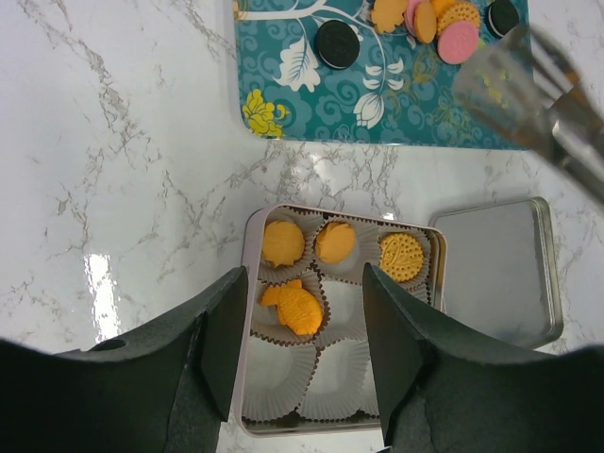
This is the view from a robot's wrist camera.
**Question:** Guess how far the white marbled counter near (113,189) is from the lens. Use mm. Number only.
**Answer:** 298

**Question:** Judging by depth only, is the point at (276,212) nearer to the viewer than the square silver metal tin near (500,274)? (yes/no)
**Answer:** Yes

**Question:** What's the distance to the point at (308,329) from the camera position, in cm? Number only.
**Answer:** 31.4

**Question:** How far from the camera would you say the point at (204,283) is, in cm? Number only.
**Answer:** 32.1

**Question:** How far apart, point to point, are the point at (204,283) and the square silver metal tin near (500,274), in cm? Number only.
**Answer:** 35.0

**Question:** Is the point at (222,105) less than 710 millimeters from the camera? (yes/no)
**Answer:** Yes

